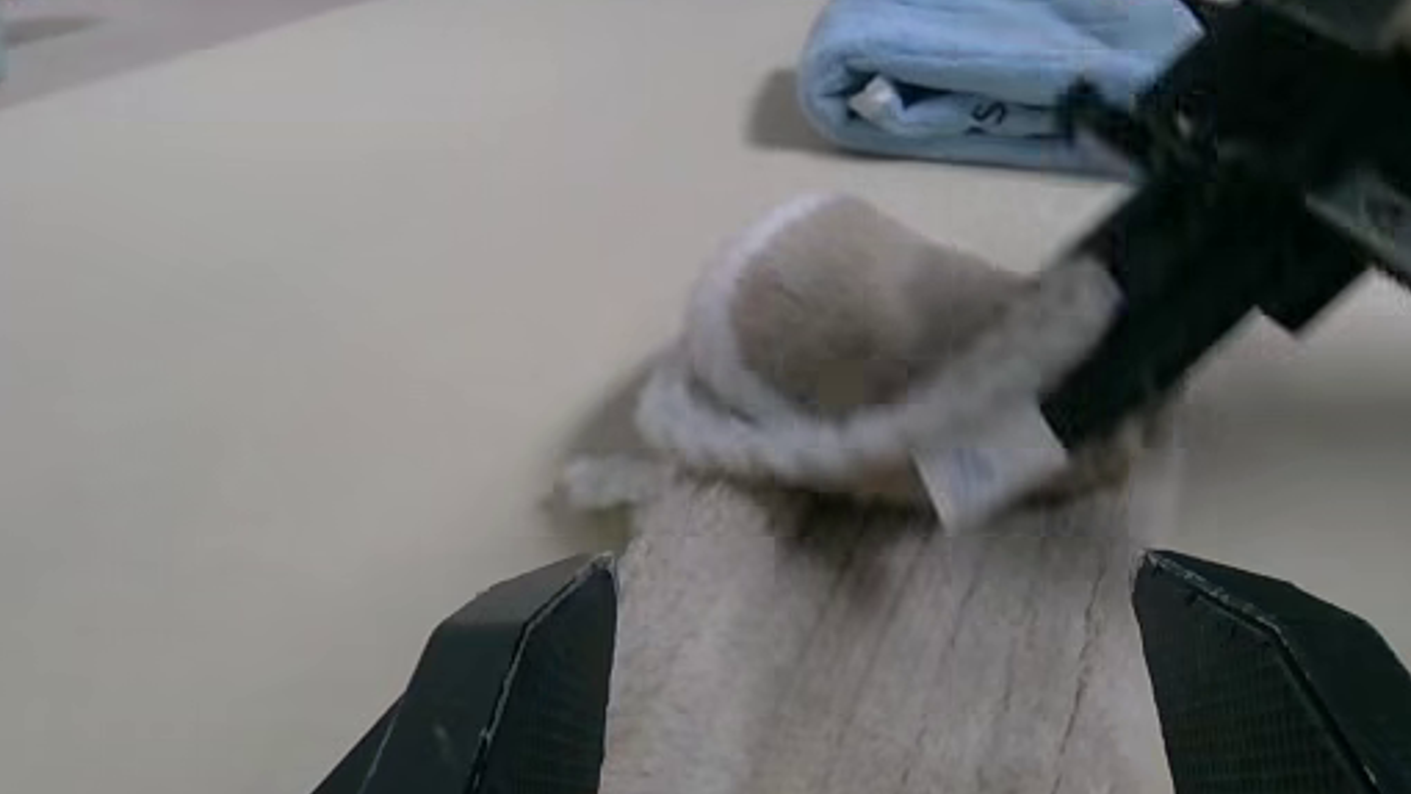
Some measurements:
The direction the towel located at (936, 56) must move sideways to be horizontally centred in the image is left.
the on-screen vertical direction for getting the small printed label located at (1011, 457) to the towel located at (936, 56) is up
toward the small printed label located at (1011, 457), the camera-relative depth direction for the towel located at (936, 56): closer
